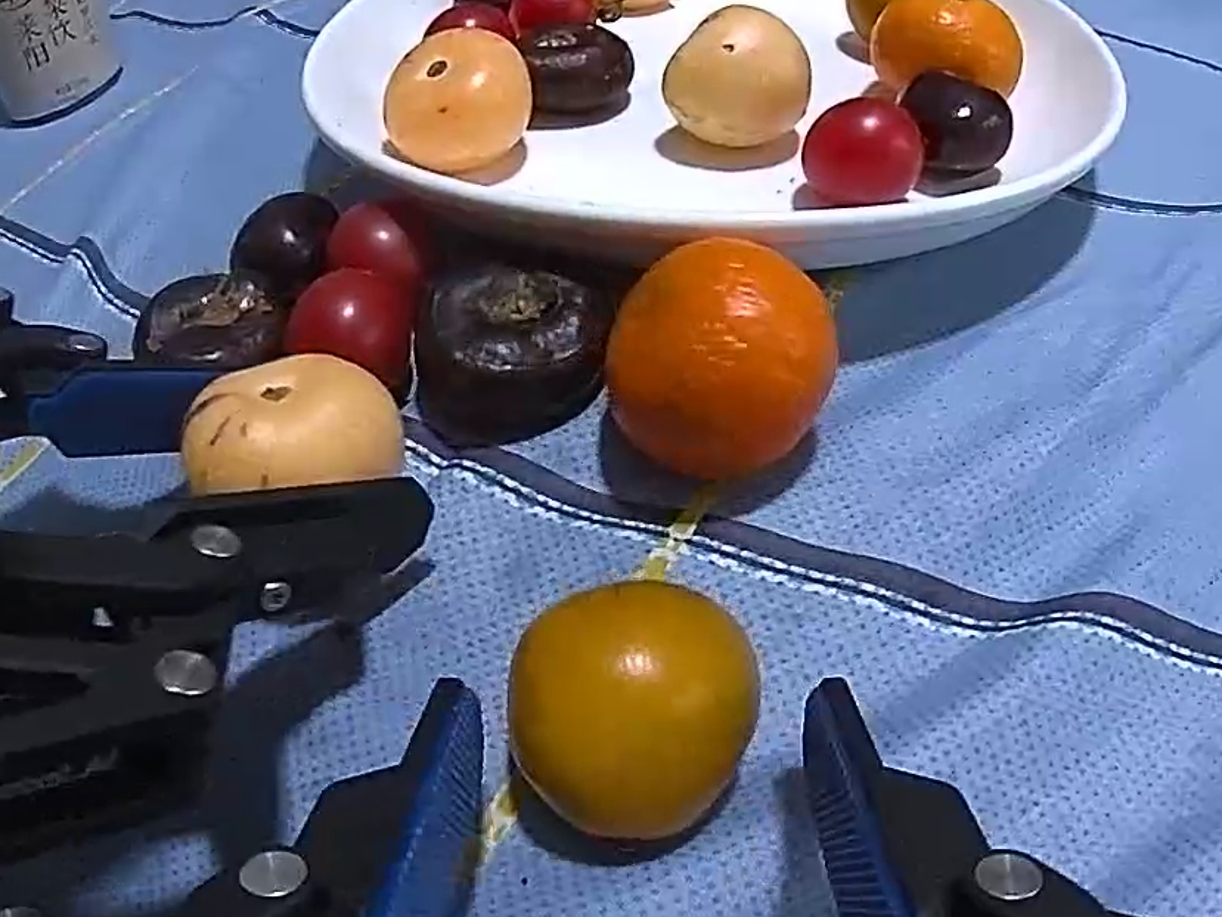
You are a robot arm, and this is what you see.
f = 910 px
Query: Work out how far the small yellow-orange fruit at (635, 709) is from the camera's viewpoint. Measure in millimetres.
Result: 111
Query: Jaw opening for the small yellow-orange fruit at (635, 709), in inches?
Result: 1.3
